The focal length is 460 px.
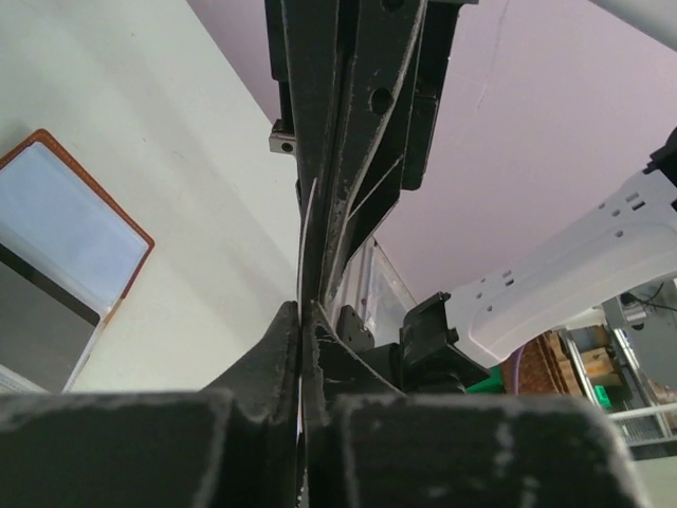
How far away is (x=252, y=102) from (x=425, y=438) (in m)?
0.575

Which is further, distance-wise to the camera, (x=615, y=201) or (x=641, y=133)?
(x=641, y=133)

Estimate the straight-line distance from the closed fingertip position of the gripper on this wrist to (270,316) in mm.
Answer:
286

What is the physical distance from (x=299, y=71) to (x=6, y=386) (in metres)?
0.192

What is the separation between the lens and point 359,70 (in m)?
0.162

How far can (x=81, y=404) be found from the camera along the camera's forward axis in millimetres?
32

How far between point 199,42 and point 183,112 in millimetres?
125

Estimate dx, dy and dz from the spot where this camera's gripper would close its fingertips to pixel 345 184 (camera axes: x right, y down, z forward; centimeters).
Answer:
(1.5, -4.4, 2.0)

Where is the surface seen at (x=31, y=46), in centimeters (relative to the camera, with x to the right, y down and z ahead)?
(-21.0, -14.2, 29.4)

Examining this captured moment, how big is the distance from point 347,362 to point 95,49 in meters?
0.373

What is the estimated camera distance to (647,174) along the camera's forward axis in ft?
1.120

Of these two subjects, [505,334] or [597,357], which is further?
[597,357]

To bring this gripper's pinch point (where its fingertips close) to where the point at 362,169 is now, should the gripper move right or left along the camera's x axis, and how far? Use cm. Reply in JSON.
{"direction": "right", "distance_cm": 2.1}

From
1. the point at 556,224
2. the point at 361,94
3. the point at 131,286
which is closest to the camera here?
the point at 361,94

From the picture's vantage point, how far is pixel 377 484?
0.098ft

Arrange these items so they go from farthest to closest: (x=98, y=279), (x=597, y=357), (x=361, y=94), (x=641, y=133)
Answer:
1. (x=597, y=357)
2. (x=641, y=133)
3. (x=98, y=279)
4. (x=361, y=94)

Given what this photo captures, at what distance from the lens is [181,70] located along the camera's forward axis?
44.5 cm

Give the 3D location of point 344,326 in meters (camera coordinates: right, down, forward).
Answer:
(0.006, 0.085, 0.533)

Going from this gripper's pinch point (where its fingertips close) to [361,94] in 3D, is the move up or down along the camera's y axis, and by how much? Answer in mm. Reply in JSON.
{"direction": "up", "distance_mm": 75}

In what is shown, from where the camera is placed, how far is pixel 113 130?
0.334 meters

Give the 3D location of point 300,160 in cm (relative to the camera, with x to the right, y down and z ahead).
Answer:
(-1.5, -3.5, 17.2)

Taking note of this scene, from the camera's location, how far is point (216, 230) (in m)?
0.401

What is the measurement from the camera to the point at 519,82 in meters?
0.593

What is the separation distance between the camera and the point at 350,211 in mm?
181

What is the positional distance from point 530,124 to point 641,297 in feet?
1.637

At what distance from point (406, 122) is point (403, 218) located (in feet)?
1.789
